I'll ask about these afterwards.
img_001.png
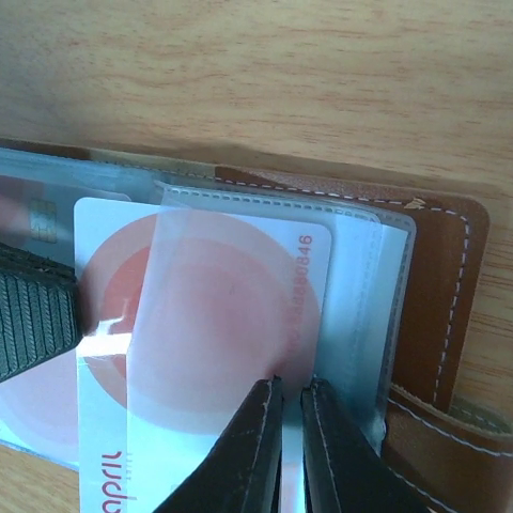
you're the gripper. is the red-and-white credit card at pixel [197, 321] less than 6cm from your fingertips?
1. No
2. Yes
2. Yes
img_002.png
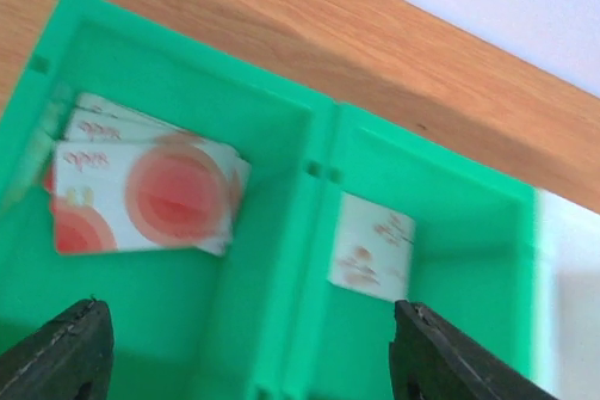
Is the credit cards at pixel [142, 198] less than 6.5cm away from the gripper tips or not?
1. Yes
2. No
2. No
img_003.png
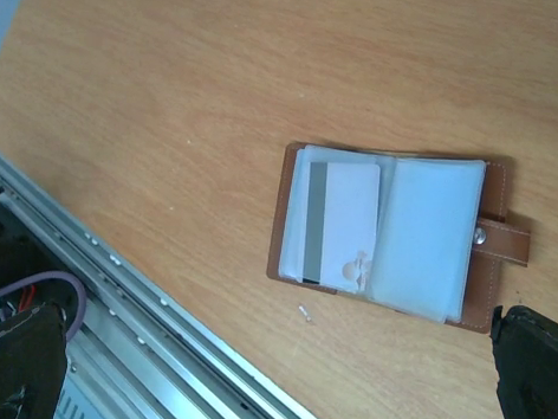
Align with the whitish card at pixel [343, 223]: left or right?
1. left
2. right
2. right
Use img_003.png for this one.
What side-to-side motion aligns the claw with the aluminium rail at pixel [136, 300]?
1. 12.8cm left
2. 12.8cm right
1. 12.8cm left
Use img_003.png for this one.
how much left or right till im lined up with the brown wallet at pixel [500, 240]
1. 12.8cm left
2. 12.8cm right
2. 12.8cm right
